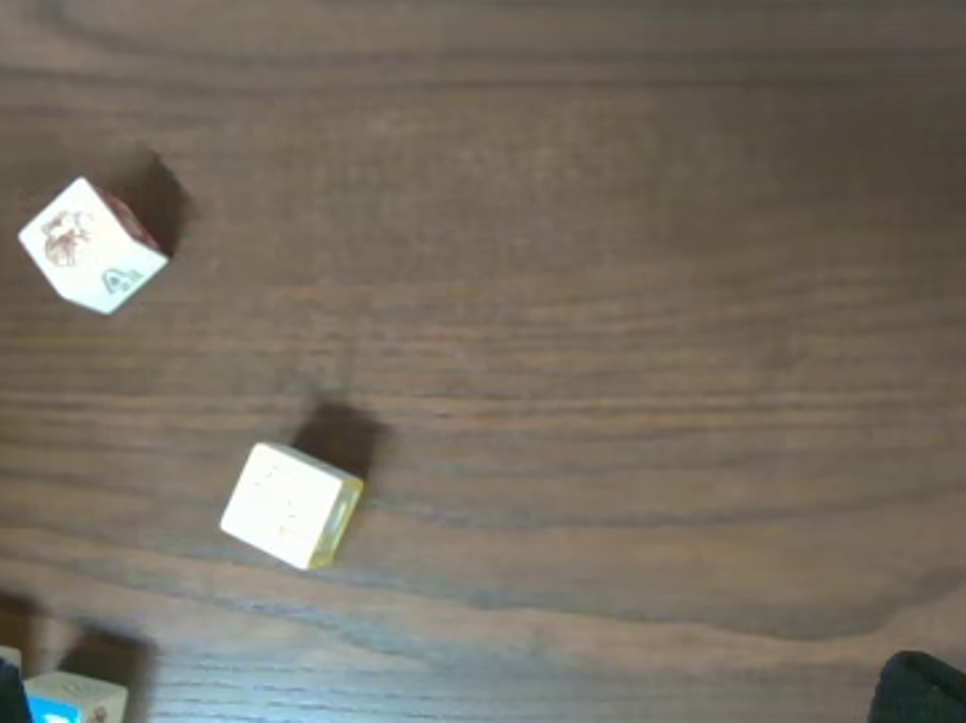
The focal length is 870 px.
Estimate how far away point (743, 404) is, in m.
0.272
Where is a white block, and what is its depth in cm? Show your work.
Pixel: (92, 249)
Endpoints: (52, 204), (131, 294)
Apparent span = √((131 - 52)² + (294 - 204)²) = 120 px
Actual span ≈ 3.8 cm
Depth = focal length × actual span / apparent span = 870 × 3.8 / 120 = 27.6 cm
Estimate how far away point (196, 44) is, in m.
0.317
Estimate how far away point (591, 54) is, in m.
0.292
